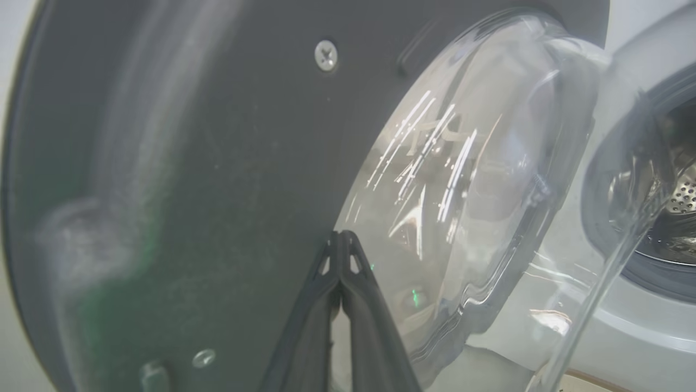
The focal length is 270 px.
What's the distance to point [588, 355] from the camera position?
Options: 28 cm | 12 cm | 18 cm | 43 cm
43 cm
Can you tell if point [622, 322] is more than 20 cm away from the camera?
Options: No | Yes
Yes
80 cm — is point [647, 293] closer than that to the camera?
Options: No | Yes
Yes
Point [642, 335] is how far from the camera?
Options: 8 cm | 17 cm | 37 cm | 81 cm
37 cm
Tell me the distance from the viewpoint to point [639, 315].
Options: 38 cm | 61 cm | 14 cm | 23 cm
38 cm
Point [639, 315] from point [647, 293], distance?
Options: 9 cm | 2 cm | 4 cm | 20 cm
4 cm
Find the distance between point [637, 318] and the camera.
Options: 53 cm | 27 cm | 75 cm | 38 cm
38 cm
need distance point [588, 355] to point [574, 372]
Options: 4 cm | 16 cm | 8 cm | 32 cm
4 cm
